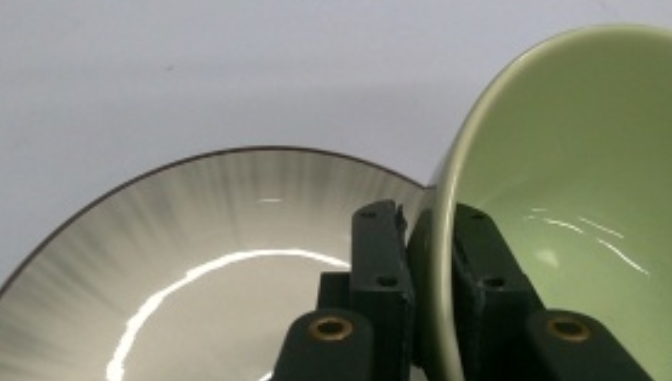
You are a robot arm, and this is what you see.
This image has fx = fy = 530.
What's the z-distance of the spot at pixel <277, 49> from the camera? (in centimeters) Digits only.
25.6
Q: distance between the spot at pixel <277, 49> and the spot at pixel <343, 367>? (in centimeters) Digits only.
21.4
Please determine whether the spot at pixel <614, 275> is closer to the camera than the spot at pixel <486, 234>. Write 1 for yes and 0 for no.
0
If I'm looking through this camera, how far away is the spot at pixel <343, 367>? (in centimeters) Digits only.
6.3
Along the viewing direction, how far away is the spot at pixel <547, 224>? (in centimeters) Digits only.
14.7
